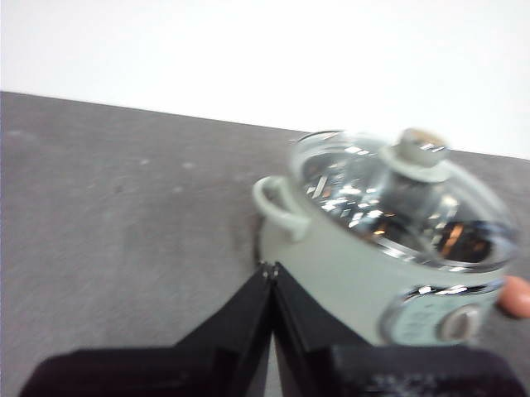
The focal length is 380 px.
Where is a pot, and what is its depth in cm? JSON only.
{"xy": [348, 273], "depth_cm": 31.5}
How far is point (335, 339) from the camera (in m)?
0.08
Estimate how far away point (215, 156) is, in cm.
64.0
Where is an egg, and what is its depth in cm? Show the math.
Pixel: (517, 297)
Opposite edges: (513, 276), (513, 318)
Size in pixels = 318 − 276 = 42 px
True size ≈ 5.1 cm
Distance from the camera = focal length × true size ÷ size in pixels = 380 × 5.1 ÷ 42 = 46.1 cm
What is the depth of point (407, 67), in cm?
79.1
